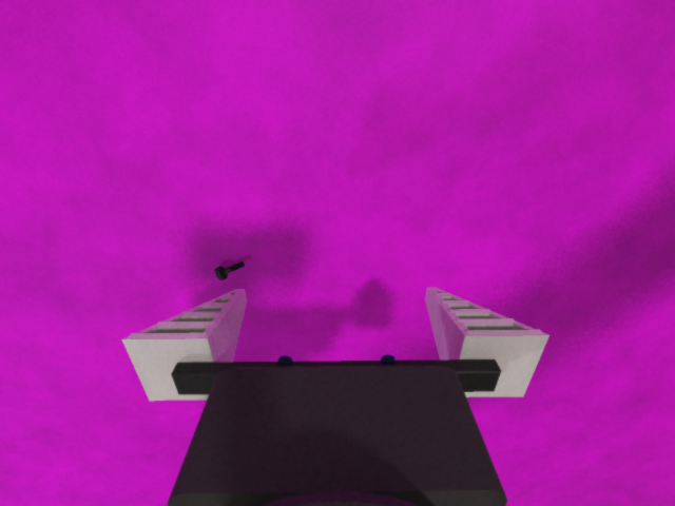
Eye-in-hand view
**Question:** Please verify whether the lens is less than 40 cm from the bolt located at [225, 272].
**Answer:** Yes

**Question:** How far is pixel [45, 448] to the bolt located at [225, 272] (cm)? Round it.
**Answer:** From pixel [45, 448] to the bolt located at [225, 272] it is 29 cm.

**Question:** Determine whether pixel [45, 448] is positioned at a distance of less than 80 cm from the camera.
**Answer:** Yes

